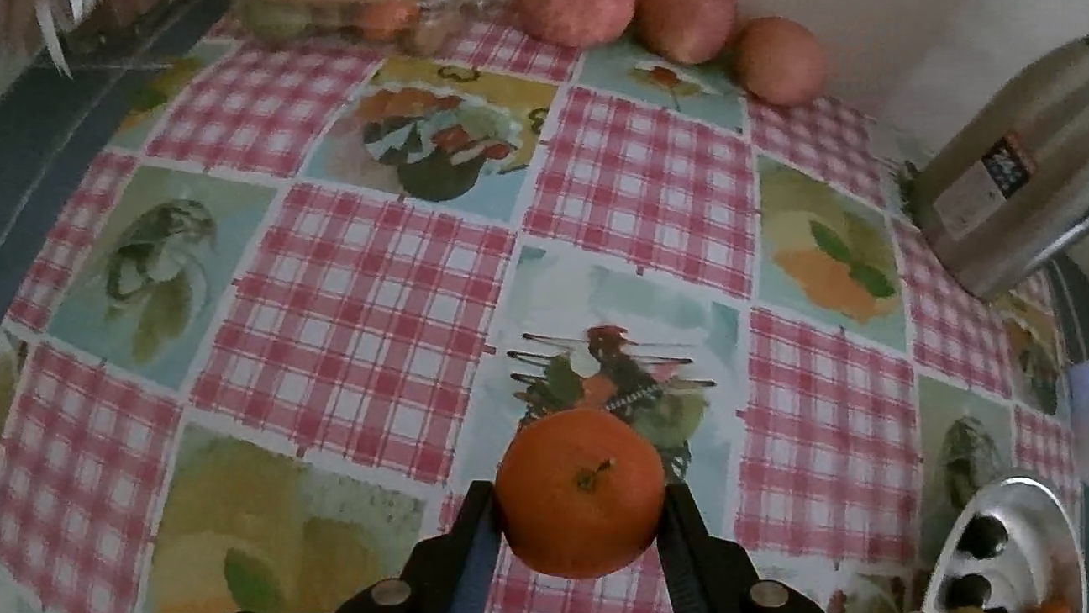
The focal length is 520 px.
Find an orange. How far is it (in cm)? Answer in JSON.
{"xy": [580, 486], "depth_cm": 10.3}
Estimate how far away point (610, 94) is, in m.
0.296
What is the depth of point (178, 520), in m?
0.161
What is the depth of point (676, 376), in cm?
23.3
